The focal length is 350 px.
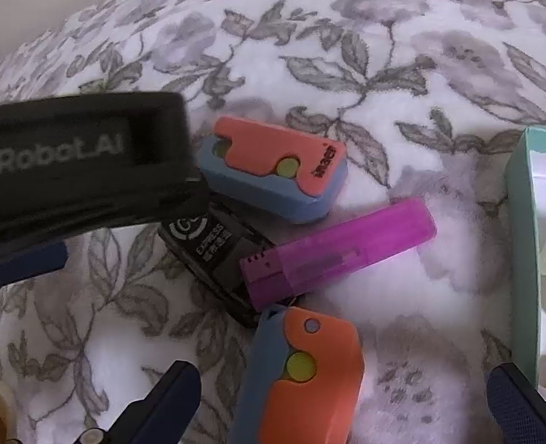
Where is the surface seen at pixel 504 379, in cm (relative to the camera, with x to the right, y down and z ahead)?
(6.8, 4.7, 7.9)

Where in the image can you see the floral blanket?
(392, 80)

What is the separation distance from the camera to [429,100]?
0.170 m

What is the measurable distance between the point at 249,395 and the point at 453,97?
0.180m

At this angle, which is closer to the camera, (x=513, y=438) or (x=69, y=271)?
(x=513, y=438)

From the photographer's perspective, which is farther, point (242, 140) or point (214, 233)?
point (242, 140)

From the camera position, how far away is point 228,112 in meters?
0.202

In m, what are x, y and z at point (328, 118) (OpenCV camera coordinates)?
(0.028, -0.057, 0.180)

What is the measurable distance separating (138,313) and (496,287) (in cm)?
16.9

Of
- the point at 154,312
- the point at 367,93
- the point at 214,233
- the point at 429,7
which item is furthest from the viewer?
the point at 429,7

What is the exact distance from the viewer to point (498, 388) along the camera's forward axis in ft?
0.272

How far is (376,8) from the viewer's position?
0.712 ft

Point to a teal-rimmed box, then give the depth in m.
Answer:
[521,226], 0.112 m

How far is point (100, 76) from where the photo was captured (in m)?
0.278

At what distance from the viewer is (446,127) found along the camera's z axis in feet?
0.525

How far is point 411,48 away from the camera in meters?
0.190

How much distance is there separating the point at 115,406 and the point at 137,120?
0.150m

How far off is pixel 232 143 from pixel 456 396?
0.149 meters

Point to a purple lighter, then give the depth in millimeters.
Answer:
(341, 252), 128 millimeters

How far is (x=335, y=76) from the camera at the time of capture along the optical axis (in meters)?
0.193
